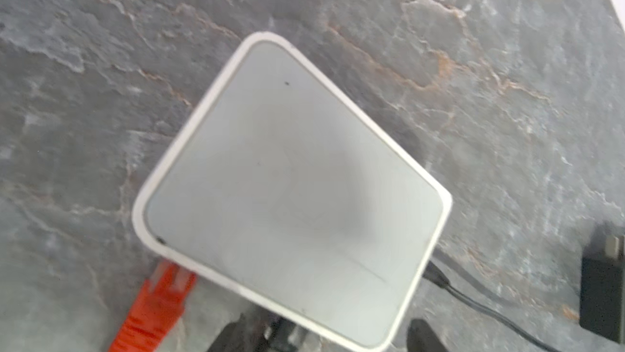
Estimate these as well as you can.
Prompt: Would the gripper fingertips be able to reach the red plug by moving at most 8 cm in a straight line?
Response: Yes

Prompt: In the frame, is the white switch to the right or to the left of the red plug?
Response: right

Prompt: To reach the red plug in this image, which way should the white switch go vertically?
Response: down

